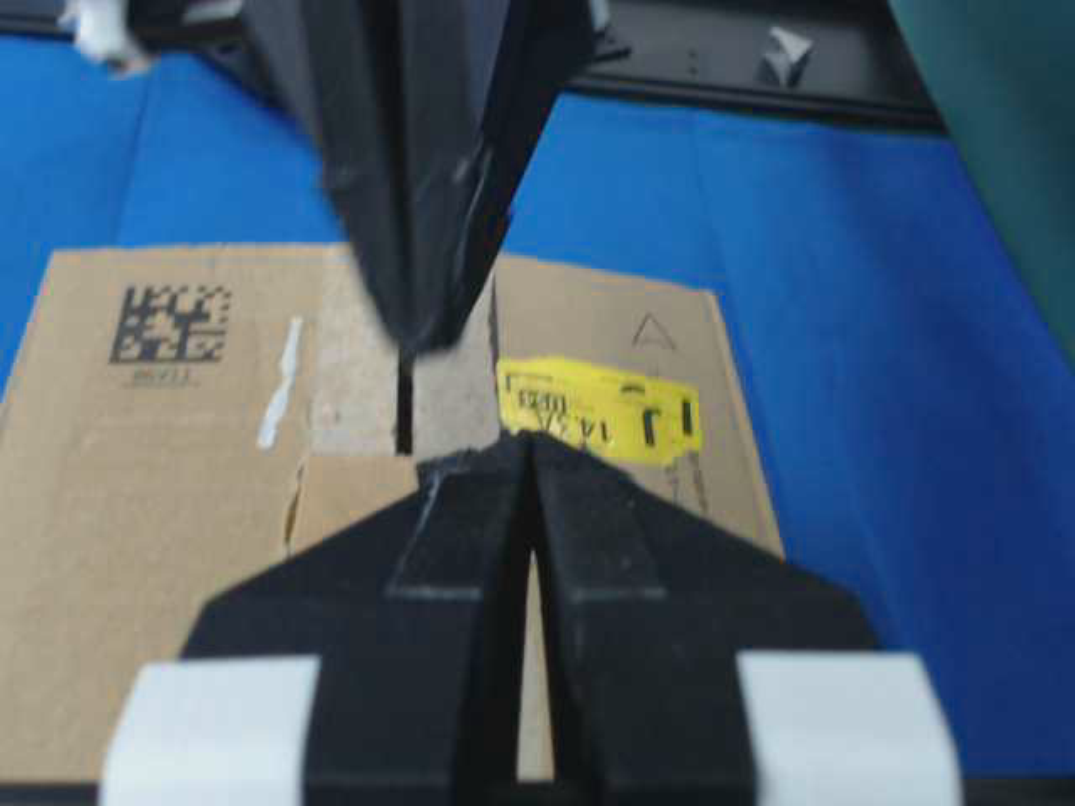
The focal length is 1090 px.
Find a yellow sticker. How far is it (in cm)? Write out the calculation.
Position in the image: (610, 412)
Edge pixels: (497, 391), (701, 431)
Size in pixels = sqrt((701 - 497)**2 + (431 - 391)**2) = 208 px
Physical size ~ 6.2 cm
Depth = focal length * physical size / size in pixels = 1090 * 6.2 / 208 = 32.5 cm
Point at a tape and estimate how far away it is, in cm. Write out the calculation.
Position in the image: (210, 734)
Edge pixels: (116, 731), (306, 731)
Size in pixels = 306 - 116 = 190 px
Physical size ~ 1.4 cm
Depth = focal length * physical size / size in pixels = 1090 * 1.4 / 190 = 8.0 cm
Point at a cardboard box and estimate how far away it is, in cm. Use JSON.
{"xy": [199, 415], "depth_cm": 29.3}
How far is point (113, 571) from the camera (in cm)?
25.7
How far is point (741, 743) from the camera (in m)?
0.079
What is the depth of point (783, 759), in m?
0.079
